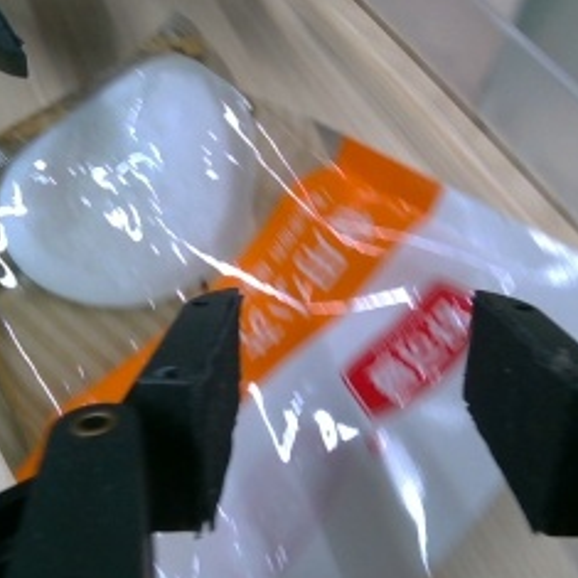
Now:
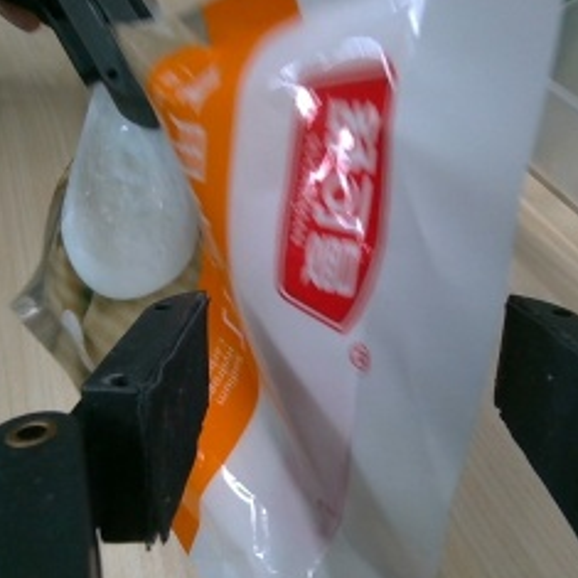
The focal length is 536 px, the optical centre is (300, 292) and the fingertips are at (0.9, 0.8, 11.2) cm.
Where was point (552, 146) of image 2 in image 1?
[517, 111]
